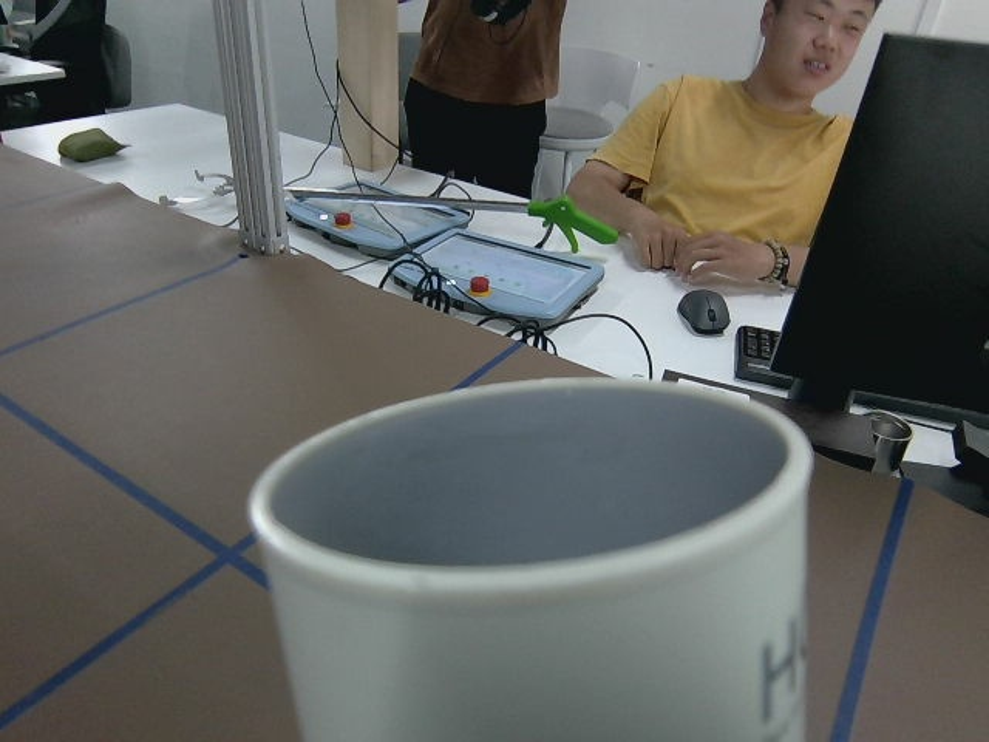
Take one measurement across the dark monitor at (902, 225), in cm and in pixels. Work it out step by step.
Real span: about 32.2 cm
Opposite edges: (879, 393), (928, 39)
Span in pixels = sqrt((928 - 879)^2 + (393 - 39)^2) = 357 px
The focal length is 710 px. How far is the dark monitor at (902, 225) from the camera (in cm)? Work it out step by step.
Depth = focal length * real span / span in pixels = 710 * 32.2 / 357 = 64.0 cm
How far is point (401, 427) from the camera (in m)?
0.144
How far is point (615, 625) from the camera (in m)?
0.083
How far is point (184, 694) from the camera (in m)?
0.424
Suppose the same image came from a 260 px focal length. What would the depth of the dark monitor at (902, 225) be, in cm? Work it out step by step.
Depth = focal length * real span / span in pixels = 260 * 32.2 / 357 = 23.5 cm
